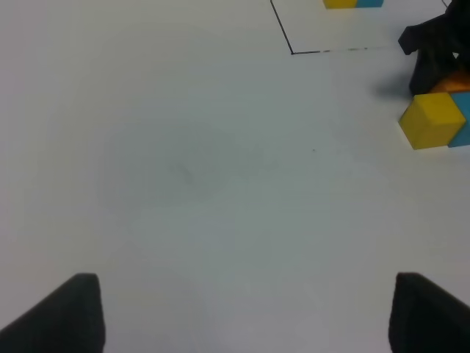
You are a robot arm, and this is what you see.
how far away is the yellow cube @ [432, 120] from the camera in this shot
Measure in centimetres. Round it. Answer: 43 centimeters
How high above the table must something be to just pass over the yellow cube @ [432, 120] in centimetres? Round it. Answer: 4 centimeters
